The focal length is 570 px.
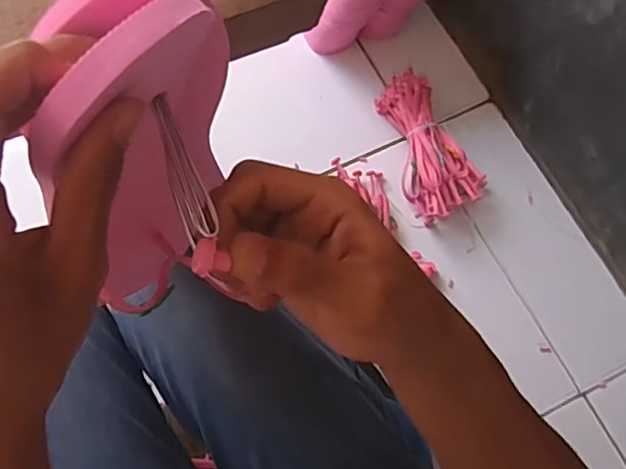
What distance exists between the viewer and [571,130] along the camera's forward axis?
79.5cm

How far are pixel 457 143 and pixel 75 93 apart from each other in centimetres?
74.1

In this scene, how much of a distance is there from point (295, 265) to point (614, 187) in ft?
2.203

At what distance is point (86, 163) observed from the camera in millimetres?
173

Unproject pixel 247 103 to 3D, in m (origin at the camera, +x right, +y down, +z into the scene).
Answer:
(-0.105, -0.205, 0.863)

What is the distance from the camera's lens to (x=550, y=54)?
0.768 metres

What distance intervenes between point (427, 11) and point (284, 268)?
80.1cm

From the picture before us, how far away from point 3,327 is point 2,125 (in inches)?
2.37

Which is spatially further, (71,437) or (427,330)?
(71,437)

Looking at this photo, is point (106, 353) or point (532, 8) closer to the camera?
point (106, 353)

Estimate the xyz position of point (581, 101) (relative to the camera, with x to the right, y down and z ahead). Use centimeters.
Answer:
(33.0, -17.2, 75.9)

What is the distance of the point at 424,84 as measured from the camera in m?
0.814

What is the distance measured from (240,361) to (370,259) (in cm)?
21.1

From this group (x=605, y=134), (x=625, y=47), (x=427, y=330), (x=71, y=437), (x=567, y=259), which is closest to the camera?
(x=427, y=330)

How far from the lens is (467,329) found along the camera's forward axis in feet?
0.985

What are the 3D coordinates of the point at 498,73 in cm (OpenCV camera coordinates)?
(26.5, -24.0, 86.1)

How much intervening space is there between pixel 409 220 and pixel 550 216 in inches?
7.77

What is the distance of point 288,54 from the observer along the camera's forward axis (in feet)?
2.813

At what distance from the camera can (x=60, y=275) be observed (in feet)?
0.588

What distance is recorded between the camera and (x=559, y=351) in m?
0.814

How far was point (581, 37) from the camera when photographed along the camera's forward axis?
713mm

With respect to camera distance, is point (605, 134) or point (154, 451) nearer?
point (154, 451)

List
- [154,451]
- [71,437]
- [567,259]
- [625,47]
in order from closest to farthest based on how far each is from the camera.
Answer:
[71,437]
[154,451]
[625,47]
[567,259]
